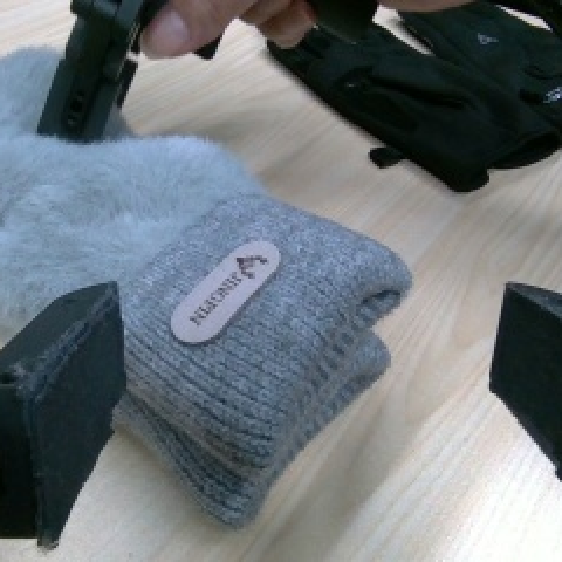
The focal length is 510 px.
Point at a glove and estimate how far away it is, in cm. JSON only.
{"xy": [141, 214], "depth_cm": 17.5}
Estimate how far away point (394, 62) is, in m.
0.336
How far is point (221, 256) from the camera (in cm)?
14.9
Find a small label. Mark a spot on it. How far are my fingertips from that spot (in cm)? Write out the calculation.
Where the fingertips would meet: at (308, 314), depth ≈ 11.4 cm
Small label: at (211, 307), depth ≈ 14.0 cm
Ahead = object depth - fingertip depth = 14.0 - 11.4 = 2.6 cm
Right of the fingertips ≈ -2.4 cm
Down from the fingertips ≈ 0.0 cm
Distance = √(ahead² + right² + down²) = √(2.6² + (-2.4)² + 0.0²) = 3.5 cm
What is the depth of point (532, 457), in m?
0.178
